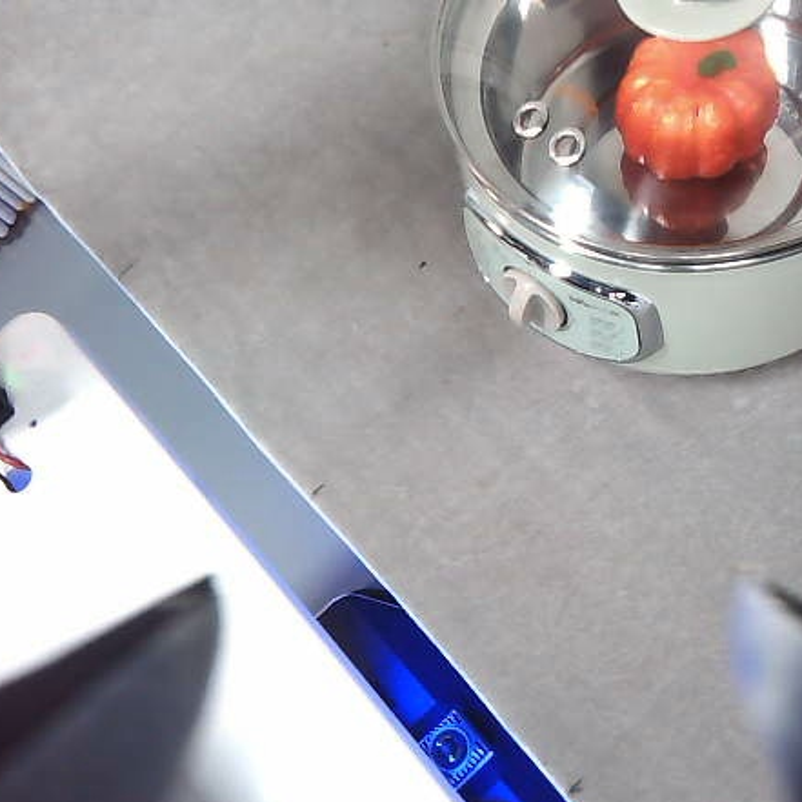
1. Quick check: is the orange pumpkin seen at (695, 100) more than 80 cm away from the fingertips on the gripper, as the crow flies?
No
2. If the camera stays put, does the pot seen at (784, 244) need to go right or left to end up horizontally centred?
left
3. Up or down: where is the pot seen at (784, 244) in the image relative to the orange pumpkin?
down
